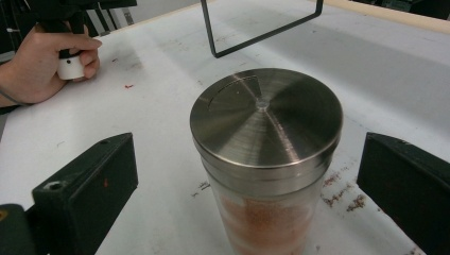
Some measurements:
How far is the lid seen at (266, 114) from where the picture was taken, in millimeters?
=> 73 millimeters
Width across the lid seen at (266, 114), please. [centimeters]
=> 4.3 centimeters
